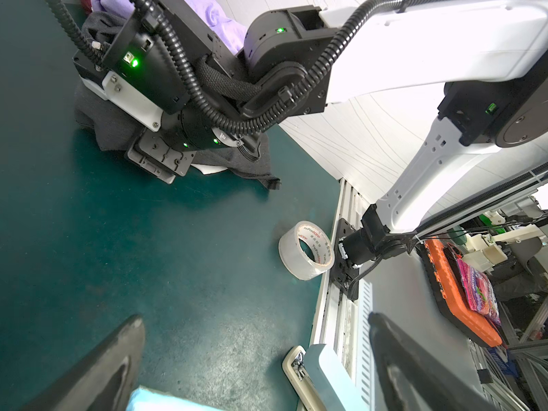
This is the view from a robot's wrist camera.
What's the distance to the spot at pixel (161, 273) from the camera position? Approximately 11.1 inches.
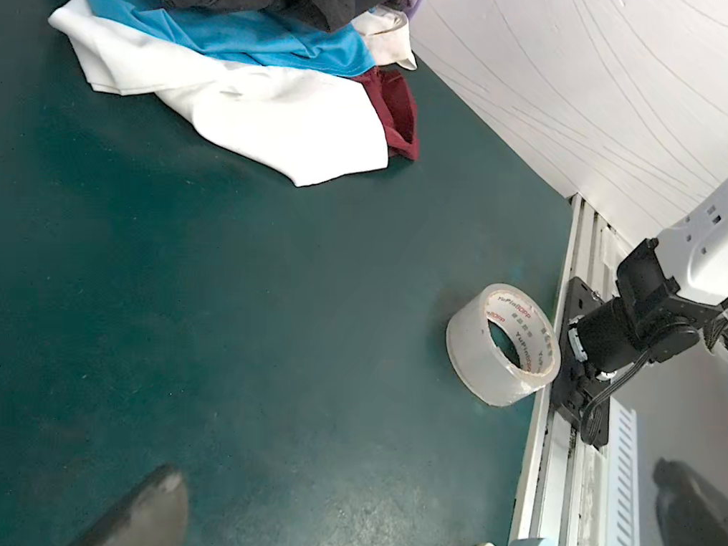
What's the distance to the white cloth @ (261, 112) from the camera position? Approximately 16.2 inches.
